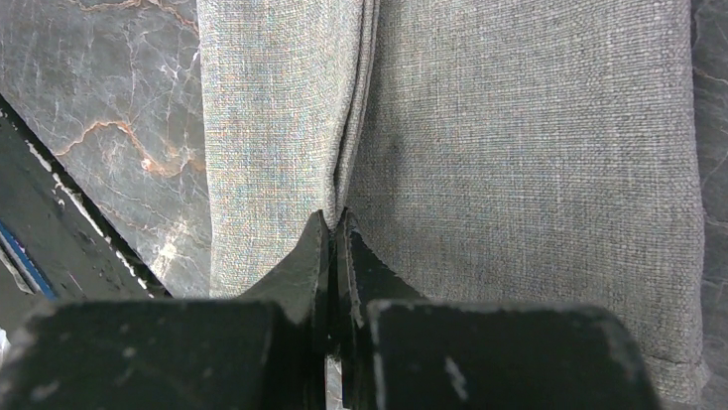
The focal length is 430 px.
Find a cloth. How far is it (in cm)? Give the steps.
Position in the image: (525, 201)
Edge pixels: (208, 167), (696, 167)
Span in pixels = 696 - 208 = 488 px
Real span ≈ 15.5 cm
Depth = focal length × real span / span in pixels = 430 × 15.5 / 488 = 13.7 cm
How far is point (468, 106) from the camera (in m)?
0.134
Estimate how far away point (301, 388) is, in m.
0.055
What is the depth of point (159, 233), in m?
0.210
